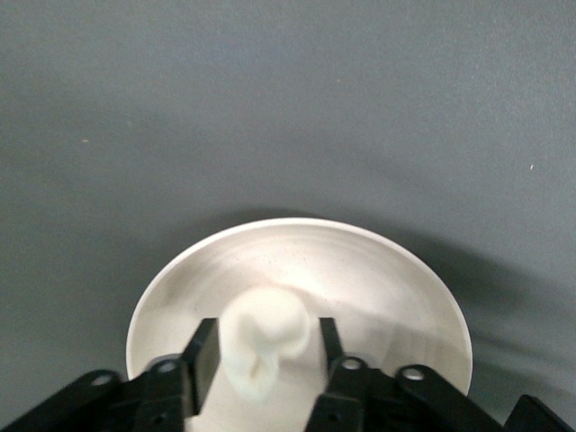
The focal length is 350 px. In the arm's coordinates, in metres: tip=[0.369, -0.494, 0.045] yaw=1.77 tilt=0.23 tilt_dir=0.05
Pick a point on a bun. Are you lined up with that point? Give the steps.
Bun: pixel (263, 342)
Going straight down, the gripper lands at: (276, 299)
Gap right in the picture ≈ -0.009 m
Gap up in the picture ≈ -0.028 m
Picture right, in the arm's axes = (cos(yaw), sin(yaw)) = (cos(1.77), sin(1.77)) = (-0.198, 0.980)
Picture up, in the arm's axes = (-sin(yaw), cos(yaw)) = (-0.980, -0.198)
Move = gap right × picture right + gap up × picture up = -0.009 × (-0.198, 0.980) + (-0.028) × (-0.980, -0.198) = (0.029, -0.003) m
Target = tip + move = (0.369, -0.494) + (0.029, -0.003) = (0.398, -0.497) m
Distance to move = √(0.029² + (-0.003)²) = 0.029 m
Lined up (within 0.02 m)? 0.029 ≥ 0.02, so no
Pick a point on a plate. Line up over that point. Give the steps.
Plate: pixel (360, 270)
Going straight down, the gripper lands at: (276, 299)
Gap right in the picture ≈ 0.049 m
Gap up in the picture ≈ 0.019 m
Picture right, in the arm's axes = (cos(yaw), sin(yaw)) = (cos(1.77), sin(1.77)) = (-0.198, 0.980)
Picture up, in the arm's axes = (-sin(yaw), cos(yaw)) = (-0.980, -0.198)
Move = gap right × picture right + gap up × picture up = 0.049 × (-0.198, 0.980) + 0.019 × (-0.980, -0.198) = (-0.028, 0.044) m
Target = tip + move = (0.369, -0.494) + (-0.028, 0.044) = (0.341, -0.450) m
Distance to move = √((-0.028)² + 0.044²) = 0.052 m
Lined up before the move (within 0.02 m)? 0.052 ≥ 0.02, so no
